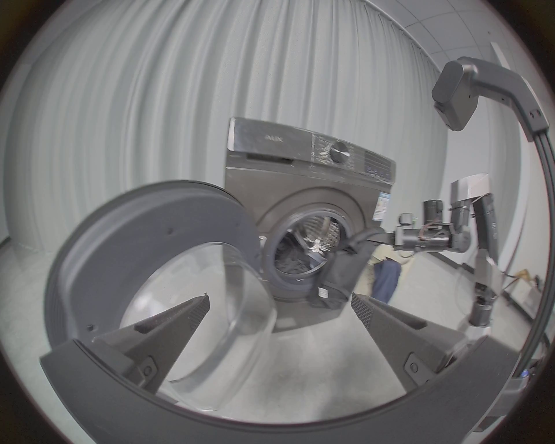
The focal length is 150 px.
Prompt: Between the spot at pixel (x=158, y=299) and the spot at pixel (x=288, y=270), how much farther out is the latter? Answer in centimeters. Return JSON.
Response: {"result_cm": 56.3}

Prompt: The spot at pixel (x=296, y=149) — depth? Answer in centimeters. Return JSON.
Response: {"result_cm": 35.4}

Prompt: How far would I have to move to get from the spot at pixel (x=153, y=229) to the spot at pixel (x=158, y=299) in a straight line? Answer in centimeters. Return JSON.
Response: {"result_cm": 8.3}

